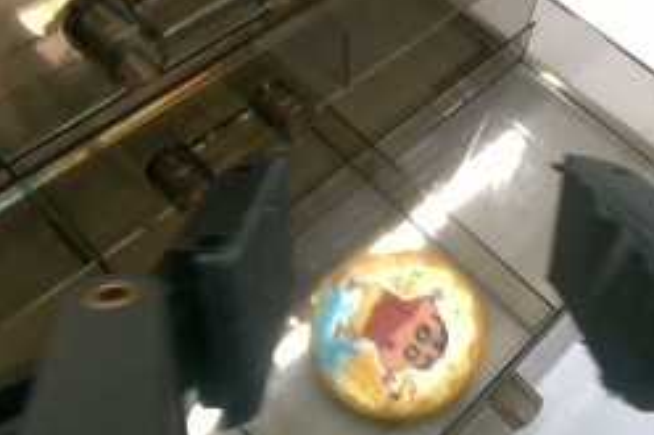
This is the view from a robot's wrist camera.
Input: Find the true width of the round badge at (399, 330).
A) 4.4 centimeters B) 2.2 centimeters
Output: A
